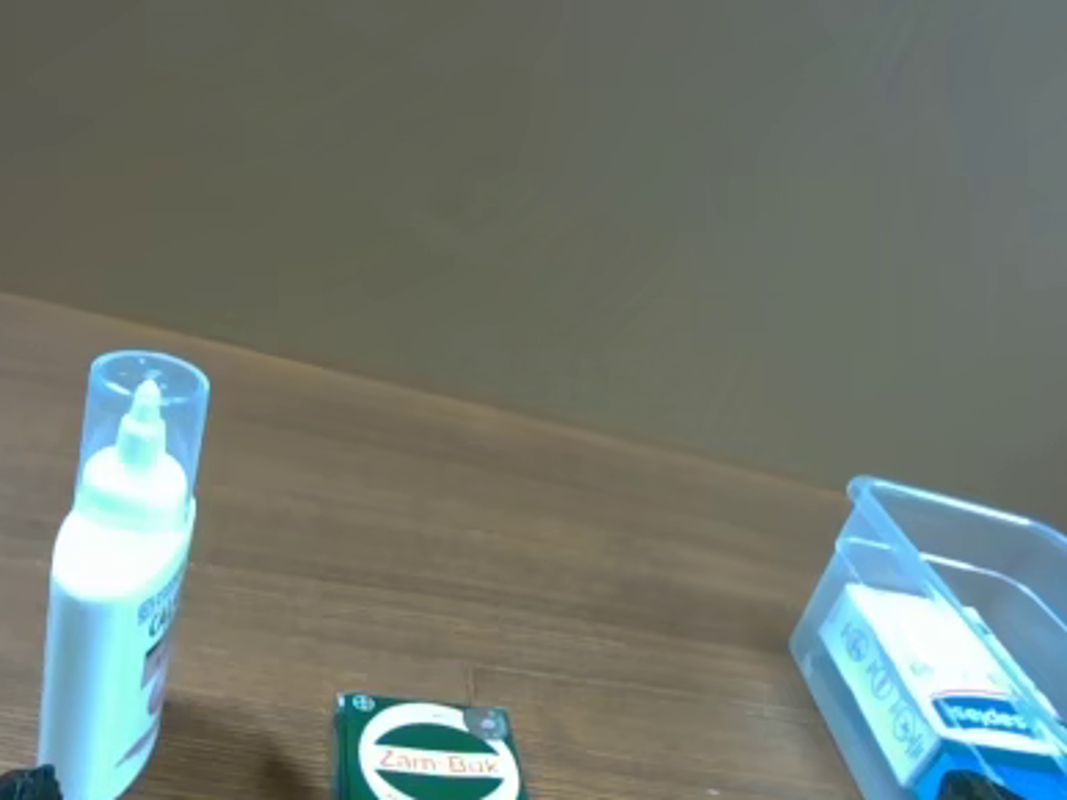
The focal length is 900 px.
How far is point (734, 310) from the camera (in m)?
0.614
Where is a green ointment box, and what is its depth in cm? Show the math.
Location: (428, 771)
Opposite edges: (334, 791), (525, 791)
Apparent size = 525 - 334 = 191 px
Physical size: about 6.3 cm
Depth = focal length * physical size / apparent size = 900 * 6.3 / 191 = 29.7 cm
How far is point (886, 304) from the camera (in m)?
0.618
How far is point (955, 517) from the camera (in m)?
0.460
